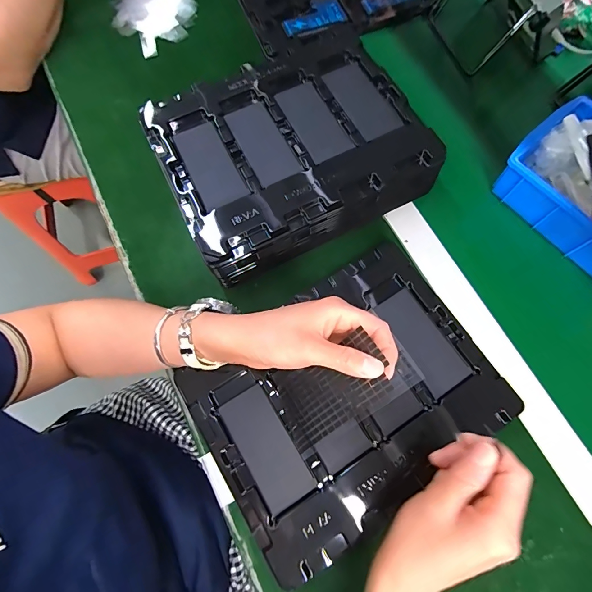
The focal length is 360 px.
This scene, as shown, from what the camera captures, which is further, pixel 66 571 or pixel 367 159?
pixel 367 159

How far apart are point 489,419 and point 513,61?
0.513 m

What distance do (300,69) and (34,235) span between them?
889 mm

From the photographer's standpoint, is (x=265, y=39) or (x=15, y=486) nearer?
(x=15, y=486)

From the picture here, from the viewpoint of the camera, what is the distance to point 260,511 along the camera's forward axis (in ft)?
1.077

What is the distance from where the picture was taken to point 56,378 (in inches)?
14.62

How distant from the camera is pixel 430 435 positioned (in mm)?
333

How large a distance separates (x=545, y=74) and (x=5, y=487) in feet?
2.452

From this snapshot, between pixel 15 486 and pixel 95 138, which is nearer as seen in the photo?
pixel 15 486

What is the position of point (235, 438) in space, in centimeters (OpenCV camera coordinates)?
(-5.7, 13.8, 35.4)

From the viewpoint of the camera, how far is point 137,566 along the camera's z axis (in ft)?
0.932

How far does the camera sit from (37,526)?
23.1cm

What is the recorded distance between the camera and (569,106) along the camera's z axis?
389mm

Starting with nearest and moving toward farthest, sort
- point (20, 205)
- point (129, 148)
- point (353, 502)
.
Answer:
point (353, 502) < point (129, 148) < point (20, 205)

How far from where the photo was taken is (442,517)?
240 mm

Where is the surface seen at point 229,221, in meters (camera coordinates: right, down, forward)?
(-0.064, -0.073, 0.356)

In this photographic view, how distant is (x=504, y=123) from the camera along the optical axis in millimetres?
546

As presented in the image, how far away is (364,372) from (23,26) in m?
0.627

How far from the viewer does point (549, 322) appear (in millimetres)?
517

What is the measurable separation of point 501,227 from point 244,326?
47.9 centimetres

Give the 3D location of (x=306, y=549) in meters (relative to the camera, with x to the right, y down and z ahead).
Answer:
(0.010, 0.218, 0.312)

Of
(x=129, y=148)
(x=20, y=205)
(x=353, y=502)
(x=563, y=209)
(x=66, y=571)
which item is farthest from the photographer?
(x=20, y=205)

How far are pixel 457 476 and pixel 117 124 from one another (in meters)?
0.557
